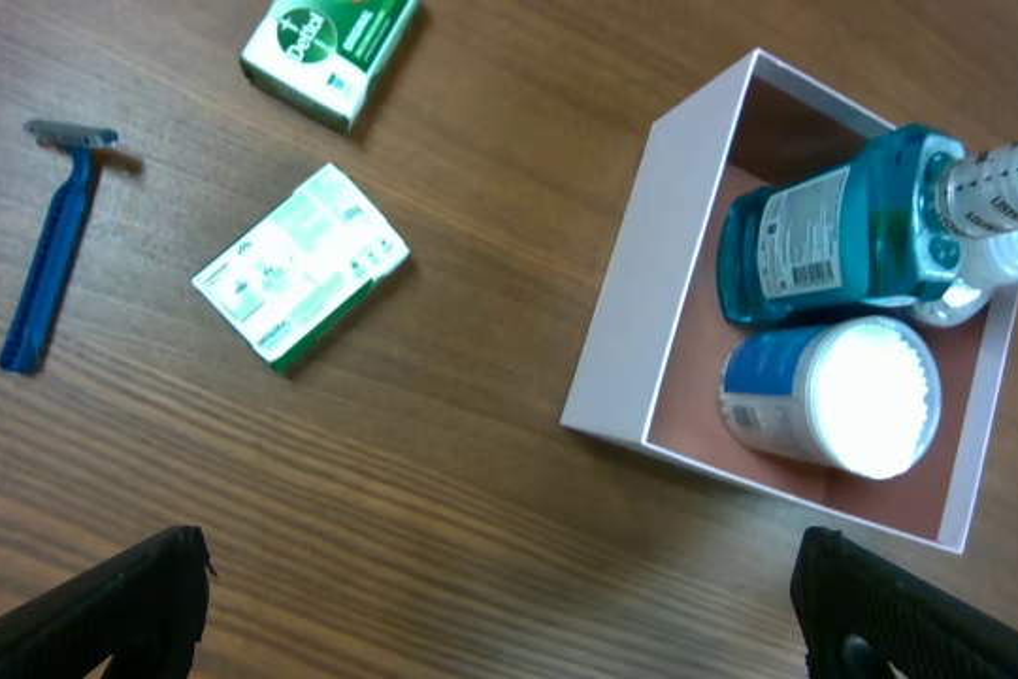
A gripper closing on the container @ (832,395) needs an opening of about 2.9 inches.
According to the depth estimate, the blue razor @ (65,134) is 10.4 inches from the camera.
